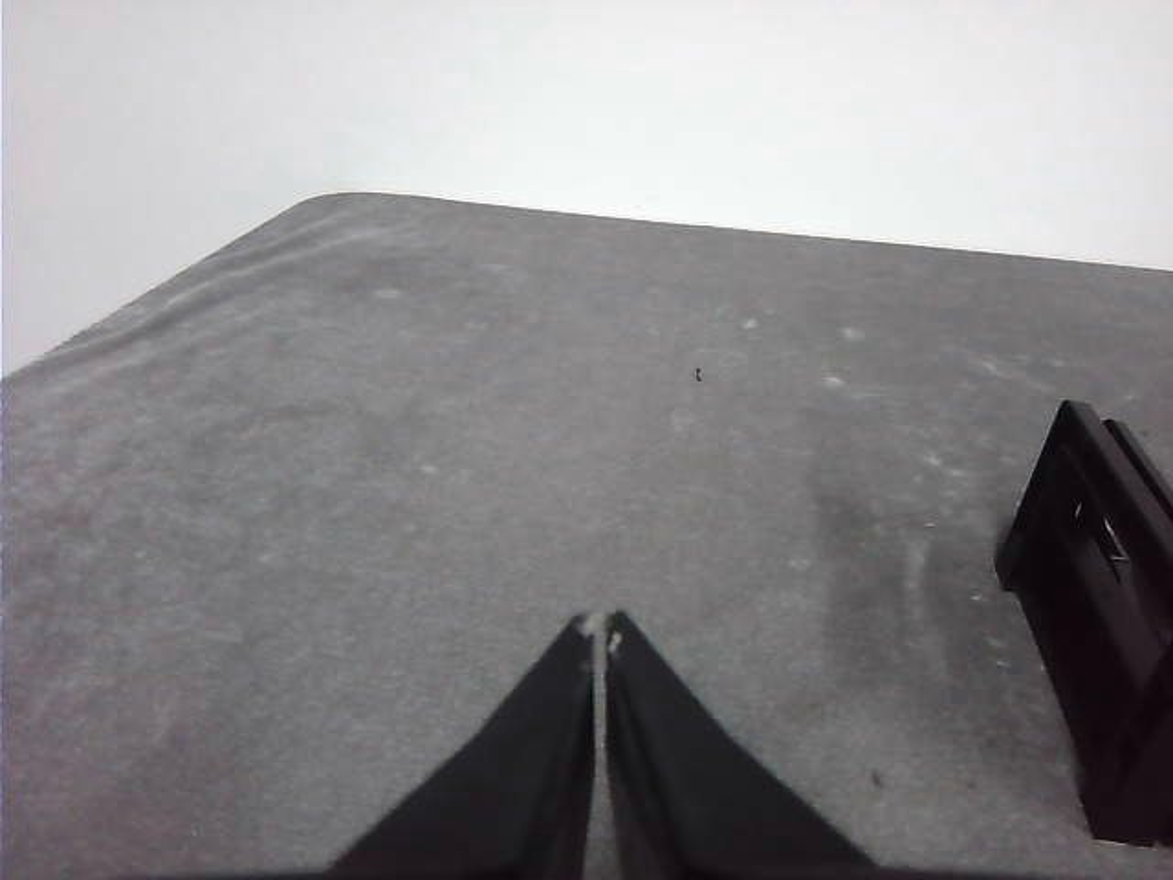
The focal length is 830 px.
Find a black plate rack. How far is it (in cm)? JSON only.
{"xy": [1100, 607], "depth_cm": 26.0}
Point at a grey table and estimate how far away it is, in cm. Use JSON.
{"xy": [460, 422], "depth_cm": 41.8}
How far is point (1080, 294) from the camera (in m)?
0.622
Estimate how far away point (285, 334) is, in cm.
49.6
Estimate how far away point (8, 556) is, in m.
0.318
